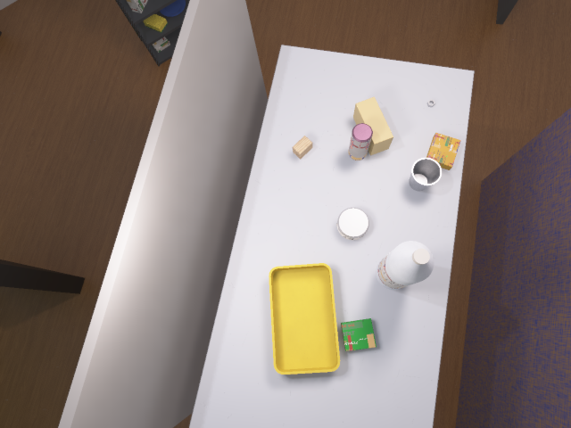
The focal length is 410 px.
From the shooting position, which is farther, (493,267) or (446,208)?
(493,267)

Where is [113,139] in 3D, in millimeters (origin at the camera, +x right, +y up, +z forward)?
(-927, 402, 2207)

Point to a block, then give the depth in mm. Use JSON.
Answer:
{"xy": [376, 122], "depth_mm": 1102}

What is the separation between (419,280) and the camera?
2.762ft

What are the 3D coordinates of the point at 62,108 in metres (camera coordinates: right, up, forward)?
(-1.246, 0.589, 2.279)

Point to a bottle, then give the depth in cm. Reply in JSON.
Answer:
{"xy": [405, 266], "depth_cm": 82.3}

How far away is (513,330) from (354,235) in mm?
761

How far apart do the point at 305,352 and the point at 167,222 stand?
19.04 inches

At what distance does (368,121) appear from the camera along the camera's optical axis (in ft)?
3.62

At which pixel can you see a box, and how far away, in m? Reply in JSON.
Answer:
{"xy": [358, 334], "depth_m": 1.027}

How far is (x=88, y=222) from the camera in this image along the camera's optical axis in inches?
82.74

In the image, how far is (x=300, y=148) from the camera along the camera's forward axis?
114.3cm

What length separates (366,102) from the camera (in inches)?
44.02

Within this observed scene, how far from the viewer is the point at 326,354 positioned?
3.418 ft

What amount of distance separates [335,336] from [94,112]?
6.259 feet

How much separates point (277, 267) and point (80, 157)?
1629mm

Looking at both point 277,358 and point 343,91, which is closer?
point 277,358

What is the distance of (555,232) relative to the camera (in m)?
1.25

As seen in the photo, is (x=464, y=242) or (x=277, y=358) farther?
(x=464, y=242)

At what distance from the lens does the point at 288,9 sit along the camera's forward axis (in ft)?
7.63
